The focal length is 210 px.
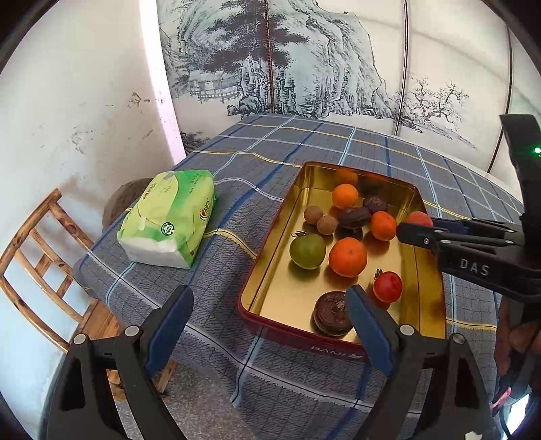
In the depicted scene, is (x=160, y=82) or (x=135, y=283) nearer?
(x=135, y=283)

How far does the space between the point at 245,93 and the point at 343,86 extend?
0.379 metres

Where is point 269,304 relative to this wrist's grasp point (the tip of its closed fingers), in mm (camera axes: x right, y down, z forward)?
(1, 38, 64)

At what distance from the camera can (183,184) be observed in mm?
250

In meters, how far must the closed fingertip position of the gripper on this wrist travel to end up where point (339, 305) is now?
0.075

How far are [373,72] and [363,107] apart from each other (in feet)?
0.492

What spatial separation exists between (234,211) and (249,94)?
26.76 inches

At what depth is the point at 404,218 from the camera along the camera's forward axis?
26.8 centimetres

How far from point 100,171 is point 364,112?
1.073 metres

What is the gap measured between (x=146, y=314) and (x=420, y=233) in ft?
0.899

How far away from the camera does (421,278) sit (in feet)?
0.605

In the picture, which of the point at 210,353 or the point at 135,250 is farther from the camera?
the point at 135,250

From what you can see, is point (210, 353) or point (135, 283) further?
point (135, 283)

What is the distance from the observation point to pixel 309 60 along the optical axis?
54.8cm

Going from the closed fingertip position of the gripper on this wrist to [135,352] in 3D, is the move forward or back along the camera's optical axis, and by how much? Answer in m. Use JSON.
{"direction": "back", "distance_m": 0.075}

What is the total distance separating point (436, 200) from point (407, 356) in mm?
381

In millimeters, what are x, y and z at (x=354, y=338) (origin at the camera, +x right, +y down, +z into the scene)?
(79, 101, 163)

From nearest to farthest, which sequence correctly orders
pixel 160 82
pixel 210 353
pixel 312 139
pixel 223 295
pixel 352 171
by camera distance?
pixel 210 353 < pixel 223 295 < pixel 352 171 < pixel 312 139 < pixel 160 82

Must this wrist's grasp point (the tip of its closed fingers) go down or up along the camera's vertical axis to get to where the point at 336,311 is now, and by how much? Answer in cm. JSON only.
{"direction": "down", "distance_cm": 3.4}

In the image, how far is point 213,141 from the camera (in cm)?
49.8

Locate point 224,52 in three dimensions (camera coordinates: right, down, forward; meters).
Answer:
(-0.175, -0.687, 0.578)

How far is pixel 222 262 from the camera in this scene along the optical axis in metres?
0.204

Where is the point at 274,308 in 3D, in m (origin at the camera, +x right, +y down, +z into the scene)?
(0.005, 0.076, 0.192)

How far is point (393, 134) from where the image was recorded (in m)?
0.647

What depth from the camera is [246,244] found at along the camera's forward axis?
0.235 m

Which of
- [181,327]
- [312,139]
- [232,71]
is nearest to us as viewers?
[181,327]

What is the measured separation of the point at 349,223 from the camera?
23.9 cm
